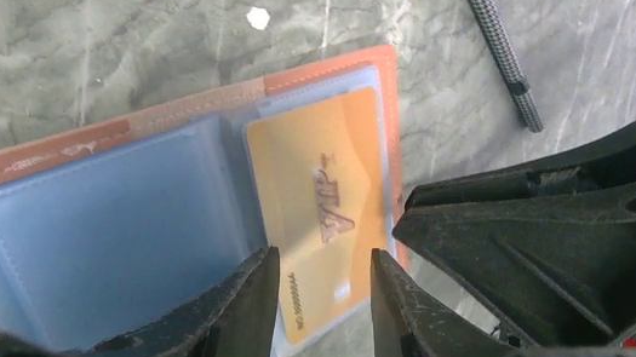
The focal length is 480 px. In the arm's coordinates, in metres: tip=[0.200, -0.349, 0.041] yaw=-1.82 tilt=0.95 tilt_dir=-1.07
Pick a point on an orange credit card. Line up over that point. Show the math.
Orange credit card: pixel (321, 206)
Going straight down, the gripper lands at: (301, 244)
Error right in the image ~ 0.008 m
Error up in the image ~ 0.011 m
Image right, in the arm's axes = (cos(yaw), sin(yaw)) = (cos(-1.82), sin(-1.82)) = (-0.247, -0.969)
Image up, in the arm's axes = (-sin(yaw), cos(yaw)) = (0.969, -0.247)
Move = error right * image right + error up * image up = 0.008 * (-0.247, -0.969) + 0.011 * (0.969, -0.247) = (0.009, -0.010) m
Target = tip + move = (0.200, -0.349) + (0.009, -0.010) = (0.209, -0.359) m
Length of the move = sqrt(0.009**2 + (-0.010)**2) = 0.013 m
Lined up before the move (within 0.02 m)? 0.013 < 0.02, so yes
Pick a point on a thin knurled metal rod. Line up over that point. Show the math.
Thin knurled metal rod: pixel (496, 30)
Going straight down, the gripper lands at: (301, 244)
Error right in the image ~ 0.119 m
Error up in the image ~ 0.075 m
Image right, in the arm's axes = (cos(yaw), sin(yaw)) = (cos(-1.82), sin(-1.82)) = (-0.247, -0.969)
Image up, in the arm's axes = (-sin(yaw), cos(yaw)) = (0.969, -0.247)
Move = error right * image right + error up * image up = 0.119 * (-0.247, -0.969) + 0.075 * (0.969, -0.247) = (0.043, -0.134) m
Target = tip + move = (0.200, -0.349) + (0.043, -0.134) = (0.243, -0.483) m
Length of the move = sqrt(0.043**2 + (-0.134)**2) = 0.141 m
Lined up before the move (within 0.02 m)? 0.141 >= 0.02, so no
